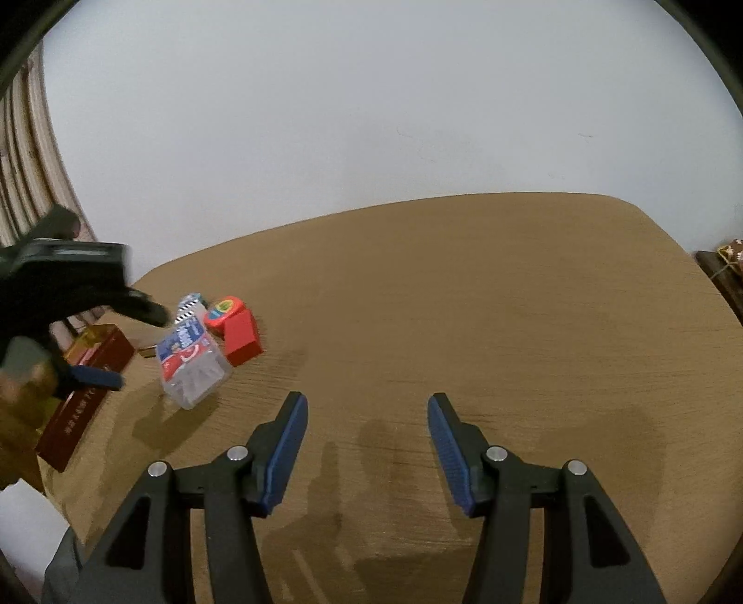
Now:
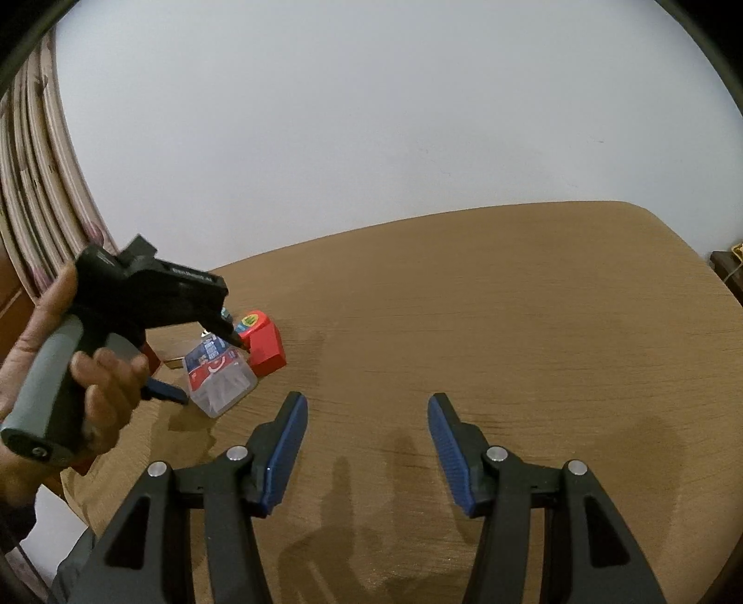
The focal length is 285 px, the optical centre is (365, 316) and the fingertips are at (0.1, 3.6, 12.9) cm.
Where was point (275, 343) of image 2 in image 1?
[250, 330]
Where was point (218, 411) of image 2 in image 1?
[192, 402]
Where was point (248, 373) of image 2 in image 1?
[222, 362]
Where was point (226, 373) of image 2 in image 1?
[200, 362]
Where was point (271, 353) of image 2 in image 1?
[246, 341]
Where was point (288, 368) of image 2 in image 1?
[264, 357]
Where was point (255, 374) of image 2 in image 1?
[230, 363]
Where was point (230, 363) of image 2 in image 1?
[203, 351]
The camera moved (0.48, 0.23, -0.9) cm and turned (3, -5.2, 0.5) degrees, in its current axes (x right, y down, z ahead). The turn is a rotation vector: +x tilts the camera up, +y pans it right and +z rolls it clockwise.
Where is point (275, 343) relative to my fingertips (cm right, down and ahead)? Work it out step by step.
In image 1: (250, 330)
Lens distortion: small
Corrected for the turn = (250, 330) rotated by (-3, 5.2, -0.5) degrees = (279, 345)
Disparity in x = 279 - 275 = 4 px, too small to triangulate
Depth by eye ~ 29.1 cm
Right of the camera ~ -9.5 cm
Down from the camera ~ 2.8 cm
Offset = (right, down, depth) - fingertips = (-9.5, 2.8, 29.1) - (0.1, 3.6, 12.9) = (-9.6, -0.8, 16.2) cm
Between the fingers? no
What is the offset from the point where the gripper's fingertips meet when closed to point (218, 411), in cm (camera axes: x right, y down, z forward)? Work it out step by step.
In image 1: (192, 402)
Lens distortion: too large to triangulate
Depth by eye ~ 25.3 cm
Right of the camera ~ -15.1 cm
Down from the camera ~ 9.7 cm
Offset = (right, down, depth) - fingertips = (-15.1, 9.7, 25.3) - (0.1, 3.6, 12.9) = (-15.2, 6.1, 12.4) cm
Between the fingers? no
